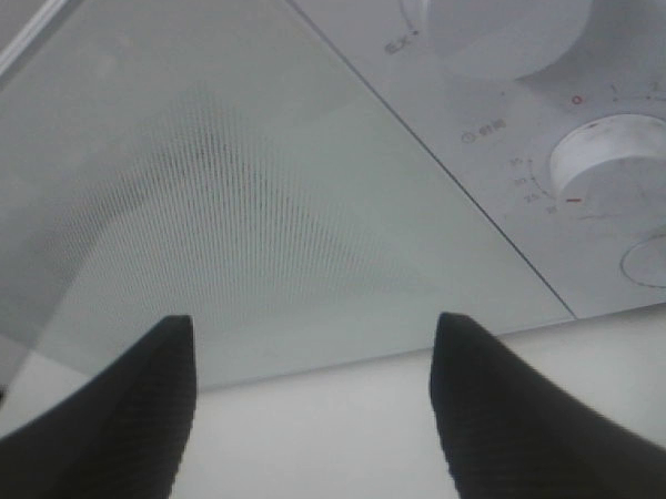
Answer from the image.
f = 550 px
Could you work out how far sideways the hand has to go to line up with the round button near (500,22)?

45mm right

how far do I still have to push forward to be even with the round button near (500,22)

36mm

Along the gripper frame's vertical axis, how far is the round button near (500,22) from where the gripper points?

67mm up

